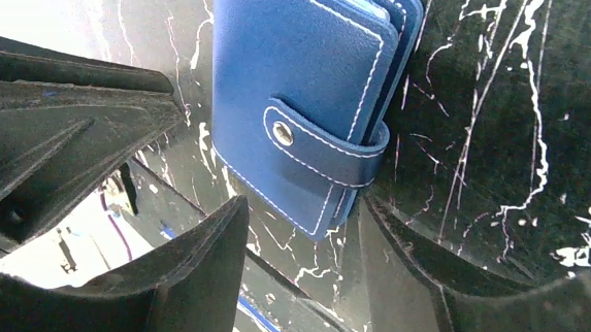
> Along the approach axis only, how far from the fingertips to the card holder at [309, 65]?
1.8 cm
